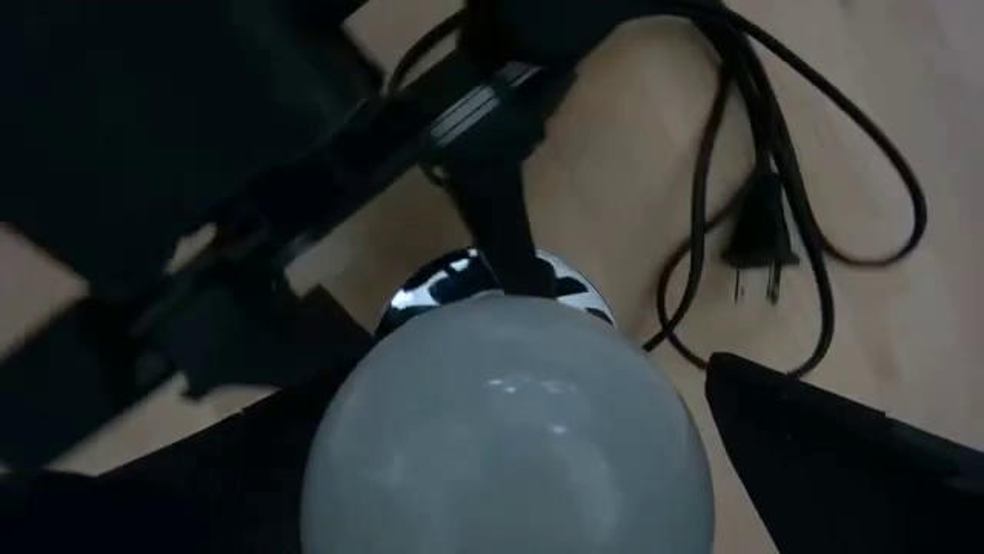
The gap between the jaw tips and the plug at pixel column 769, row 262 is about 14 cm.
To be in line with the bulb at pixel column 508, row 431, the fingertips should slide 1 cm left.
